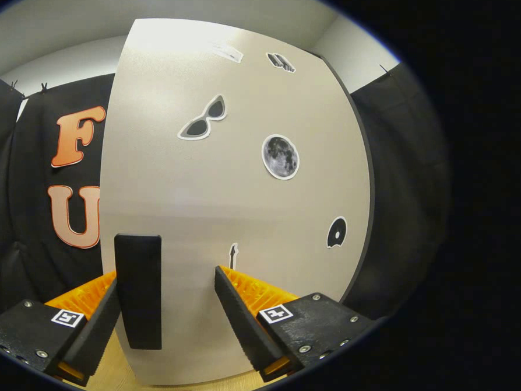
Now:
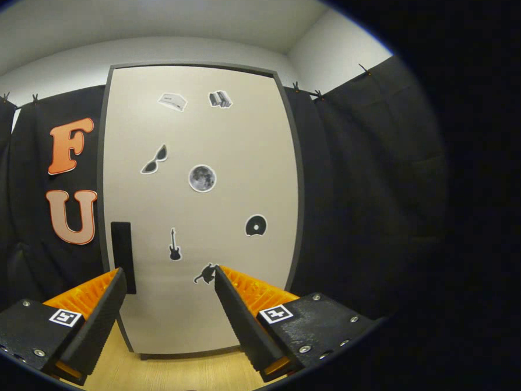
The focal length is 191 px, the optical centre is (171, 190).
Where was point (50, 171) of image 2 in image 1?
[53, 164]
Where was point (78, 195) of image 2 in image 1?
[83, 191]
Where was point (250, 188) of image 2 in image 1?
[321, 182]
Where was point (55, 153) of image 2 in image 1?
[61, 144]
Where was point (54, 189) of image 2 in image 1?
[57, 184]
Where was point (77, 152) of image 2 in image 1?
[85, 142]
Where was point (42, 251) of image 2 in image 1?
[41, 252]
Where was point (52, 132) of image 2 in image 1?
[59, 121]
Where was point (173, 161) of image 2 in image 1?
[218, 135]
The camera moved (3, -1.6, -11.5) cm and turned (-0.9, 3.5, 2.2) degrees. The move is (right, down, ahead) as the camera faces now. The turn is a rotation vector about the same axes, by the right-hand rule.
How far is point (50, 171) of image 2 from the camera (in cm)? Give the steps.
Match in image 1: (53, 164)
Lens distortion: too large to triangulate
Estimated depth ~ 82.8 cm
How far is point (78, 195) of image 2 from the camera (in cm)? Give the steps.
Match in image 1: (83, 191)
Lens distortion: too large to triangulate
Estimated depth ~ 81.1 cm
